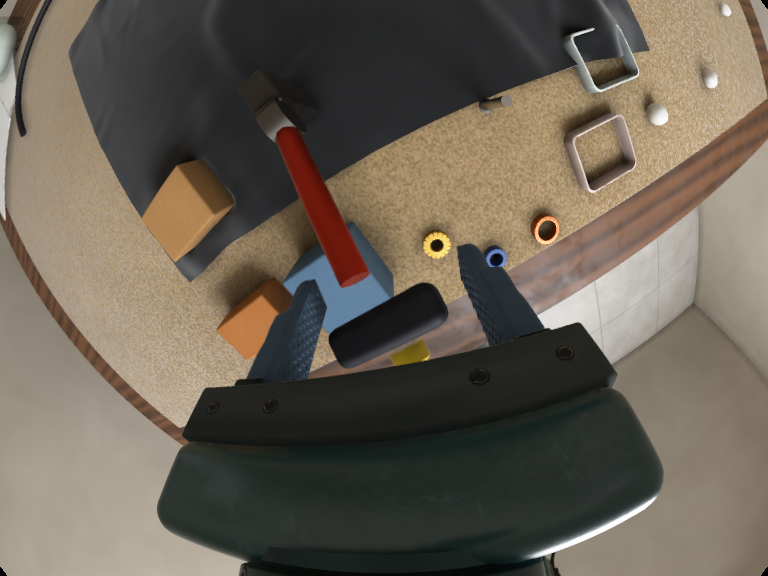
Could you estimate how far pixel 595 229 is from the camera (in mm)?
295

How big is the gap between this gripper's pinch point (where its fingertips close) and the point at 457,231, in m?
0.174

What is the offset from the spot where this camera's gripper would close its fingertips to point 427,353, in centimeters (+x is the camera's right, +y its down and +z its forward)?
(2.0, 3.9, -1.1)

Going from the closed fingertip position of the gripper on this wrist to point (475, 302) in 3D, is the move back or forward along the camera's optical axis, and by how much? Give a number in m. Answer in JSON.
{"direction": "back", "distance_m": 0.035}

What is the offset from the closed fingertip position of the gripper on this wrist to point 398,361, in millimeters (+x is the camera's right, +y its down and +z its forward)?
(5, 42, -12)

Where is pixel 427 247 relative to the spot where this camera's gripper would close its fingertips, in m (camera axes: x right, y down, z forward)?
(0.044, -0.038, 0.145)

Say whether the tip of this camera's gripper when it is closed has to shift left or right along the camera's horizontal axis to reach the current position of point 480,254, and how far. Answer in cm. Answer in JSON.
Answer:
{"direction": "right", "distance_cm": 4.3}

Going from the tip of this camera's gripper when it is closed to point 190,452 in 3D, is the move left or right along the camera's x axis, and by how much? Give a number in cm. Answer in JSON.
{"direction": "left", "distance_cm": 5.1}

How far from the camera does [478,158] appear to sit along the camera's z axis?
25.8 centimetres

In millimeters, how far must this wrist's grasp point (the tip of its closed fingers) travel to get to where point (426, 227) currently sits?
162

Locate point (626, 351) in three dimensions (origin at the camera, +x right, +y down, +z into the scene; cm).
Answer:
(165.1, 43.2, 142.0)

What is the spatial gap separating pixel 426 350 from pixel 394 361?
1.7 cm

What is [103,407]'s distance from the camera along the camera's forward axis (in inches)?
27.36

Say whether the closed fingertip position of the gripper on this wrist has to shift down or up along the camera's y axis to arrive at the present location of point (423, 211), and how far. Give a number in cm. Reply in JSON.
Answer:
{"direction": "up", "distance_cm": 7.4}

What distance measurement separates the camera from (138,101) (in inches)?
8.09

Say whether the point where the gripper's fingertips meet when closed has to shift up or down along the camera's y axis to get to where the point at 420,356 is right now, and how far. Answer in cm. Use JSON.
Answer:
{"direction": "down", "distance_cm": 3.9}

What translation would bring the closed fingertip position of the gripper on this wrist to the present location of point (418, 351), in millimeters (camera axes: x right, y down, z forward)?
(15, 37, -13)

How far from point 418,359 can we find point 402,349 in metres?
0.010

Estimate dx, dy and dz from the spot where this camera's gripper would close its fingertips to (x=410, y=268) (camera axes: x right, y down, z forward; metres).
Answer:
(0.028, -0.017, 0.169)
